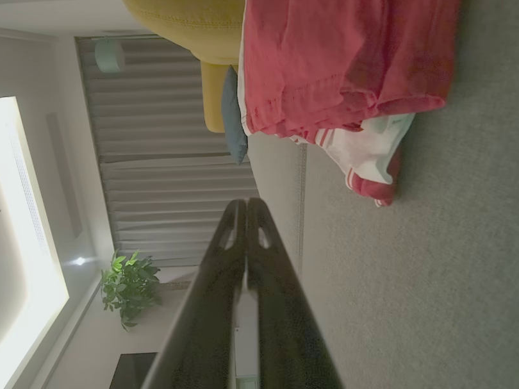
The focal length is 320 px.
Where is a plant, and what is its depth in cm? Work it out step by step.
Position in the image: (131, 297)
Endpoints: (104, 308), (154, 266)
Apparent size = sqrt((154 - 104)^2 + (308 - 266)^2) = 65 px
Actual size: about 70.2 cm
Depth = focal length * actual size / apparent size = 320 * 70.2 / 65 = 345.6 cm
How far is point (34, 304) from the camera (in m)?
2.935
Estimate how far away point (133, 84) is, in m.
3.663
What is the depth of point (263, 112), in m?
0.243
